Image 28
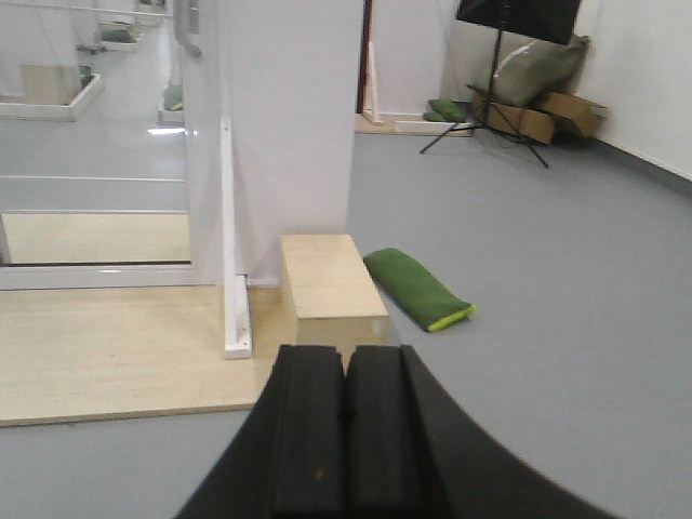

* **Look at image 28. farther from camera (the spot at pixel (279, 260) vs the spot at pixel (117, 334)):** The spot at pixel (279, 260).
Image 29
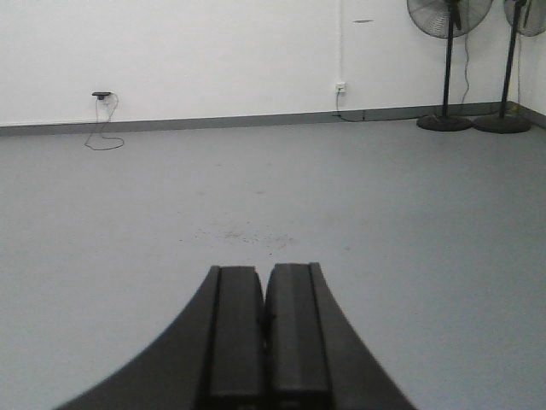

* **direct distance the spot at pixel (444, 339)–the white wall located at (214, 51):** 2.82 m.
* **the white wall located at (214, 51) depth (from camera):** 3.45 m.
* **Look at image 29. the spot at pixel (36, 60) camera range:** 3.55 m.
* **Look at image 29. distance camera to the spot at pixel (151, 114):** 3.68 m.
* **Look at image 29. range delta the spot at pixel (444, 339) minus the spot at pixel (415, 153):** -1.50 m.
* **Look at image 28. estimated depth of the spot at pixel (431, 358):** 1.59 m.
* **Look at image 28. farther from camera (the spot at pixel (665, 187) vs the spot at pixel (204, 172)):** The spot at pixel (665, 187).
